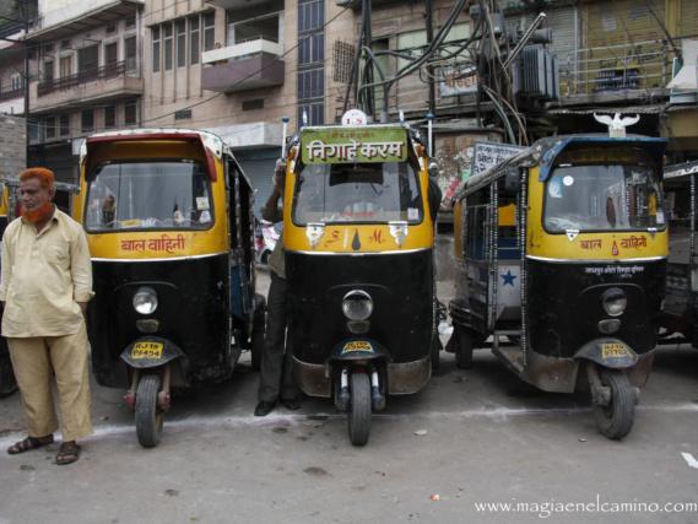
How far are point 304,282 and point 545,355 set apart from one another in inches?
80.9

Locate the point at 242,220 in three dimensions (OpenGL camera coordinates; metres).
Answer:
(-1.14, 0.44, -6.91)

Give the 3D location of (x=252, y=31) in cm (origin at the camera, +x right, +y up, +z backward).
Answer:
(-364, 865, -2442)

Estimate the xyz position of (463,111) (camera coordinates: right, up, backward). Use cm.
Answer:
(271, 359, -1561)

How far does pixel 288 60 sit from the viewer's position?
22.4m

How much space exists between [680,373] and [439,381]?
8.72 feet

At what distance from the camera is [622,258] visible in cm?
519

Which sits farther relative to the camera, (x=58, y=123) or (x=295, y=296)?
(x=58, y=123)

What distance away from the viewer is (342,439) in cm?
510

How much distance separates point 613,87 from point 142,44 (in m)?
19.9

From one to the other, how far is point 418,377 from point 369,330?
0.59 m

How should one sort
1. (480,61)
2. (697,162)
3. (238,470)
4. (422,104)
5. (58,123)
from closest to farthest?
1. (238,470)
2. (697,162)
3. (480,61)
4. (422,104)
5. (58,123)

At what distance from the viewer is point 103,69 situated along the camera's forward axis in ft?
94.0

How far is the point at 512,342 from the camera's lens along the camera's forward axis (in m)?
6.76

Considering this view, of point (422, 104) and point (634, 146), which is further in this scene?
point (422, 104)

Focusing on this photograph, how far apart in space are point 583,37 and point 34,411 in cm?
1469

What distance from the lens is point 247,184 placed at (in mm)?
6967

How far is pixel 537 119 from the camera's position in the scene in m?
14.7

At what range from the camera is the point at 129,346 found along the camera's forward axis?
4994 mm

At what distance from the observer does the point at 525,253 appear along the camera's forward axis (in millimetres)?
5583

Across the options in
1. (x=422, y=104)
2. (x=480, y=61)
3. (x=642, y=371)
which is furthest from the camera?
(x=422, y=104)

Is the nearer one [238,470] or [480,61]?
[238,470]

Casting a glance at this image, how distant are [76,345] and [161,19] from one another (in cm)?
2474
